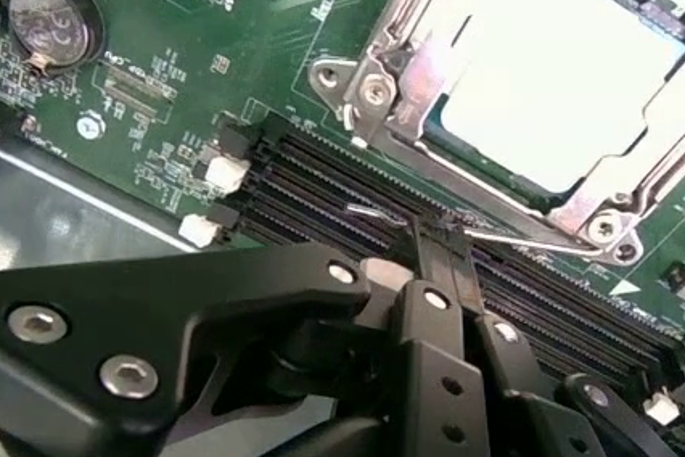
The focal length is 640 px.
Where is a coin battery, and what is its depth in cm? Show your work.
Position in the image: (57, 16)
Edge pixels: (8, 32), (99, 9)
Apparent size = √((99 − 8)² + (32 − 9)²) = 94 px
True size ≈ 2.4 cm
Depth = focal length × true size ÷ apparent size = 640 × 2.4 ÷ 94 = 16.3 cm
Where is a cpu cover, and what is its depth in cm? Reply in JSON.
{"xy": [407, 34], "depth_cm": 14.6}
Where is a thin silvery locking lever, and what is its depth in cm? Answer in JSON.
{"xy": [549, 247], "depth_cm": 17.9}
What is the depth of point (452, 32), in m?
0.144
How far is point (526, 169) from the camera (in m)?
0.160
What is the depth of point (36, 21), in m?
0.156
